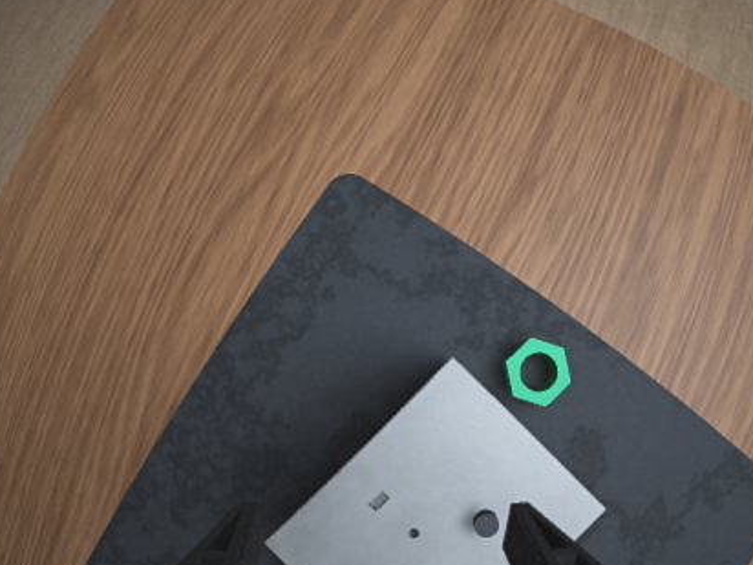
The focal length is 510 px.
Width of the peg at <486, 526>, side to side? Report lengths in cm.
1.0
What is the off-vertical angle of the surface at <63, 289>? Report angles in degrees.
90
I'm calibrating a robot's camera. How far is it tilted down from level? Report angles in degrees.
79
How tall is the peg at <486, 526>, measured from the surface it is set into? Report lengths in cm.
0.7
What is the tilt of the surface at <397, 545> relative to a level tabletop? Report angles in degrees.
0
